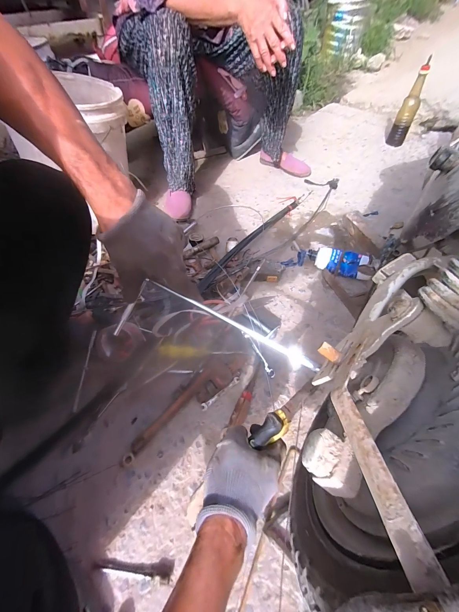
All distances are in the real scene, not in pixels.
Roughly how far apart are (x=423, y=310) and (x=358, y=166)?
1249mm

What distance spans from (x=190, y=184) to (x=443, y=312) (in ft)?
3.041

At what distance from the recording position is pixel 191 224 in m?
0.907

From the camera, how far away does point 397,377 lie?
214mm

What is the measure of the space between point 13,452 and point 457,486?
65.6 cm

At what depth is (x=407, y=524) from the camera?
0.427 ft

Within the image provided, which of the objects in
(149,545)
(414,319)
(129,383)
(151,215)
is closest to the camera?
(414,319)

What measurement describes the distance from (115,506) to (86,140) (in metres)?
0.568

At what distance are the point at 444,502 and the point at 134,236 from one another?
0.353 m

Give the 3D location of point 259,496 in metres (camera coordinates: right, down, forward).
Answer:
(0.032, 0.207, 0.282)

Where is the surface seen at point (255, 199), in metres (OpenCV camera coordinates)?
(0.105, -0.427, 1.037)

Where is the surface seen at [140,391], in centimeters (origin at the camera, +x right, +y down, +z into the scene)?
(-19.4, 18.7, 56.6)

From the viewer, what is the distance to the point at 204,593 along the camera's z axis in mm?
213

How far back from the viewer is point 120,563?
410 millimetres

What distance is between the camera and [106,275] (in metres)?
0.767

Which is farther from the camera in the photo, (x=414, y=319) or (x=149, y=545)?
(x=149, y=545)

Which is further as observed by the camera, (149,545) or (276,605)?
(149,545)

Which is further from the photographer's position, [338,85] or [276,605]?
[338,85]

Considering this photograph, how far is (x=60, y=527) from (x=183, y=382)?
0.307 meters

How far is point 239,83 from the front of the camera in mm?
969

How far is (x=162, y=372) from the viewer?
58.8 centimetres

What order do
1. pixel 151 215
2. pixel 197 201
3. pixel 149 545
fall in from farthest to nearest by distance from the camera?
pixel 197 201 > pixel 149 545 > pixel 151 215

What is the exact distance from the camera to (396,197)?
1.019 metres
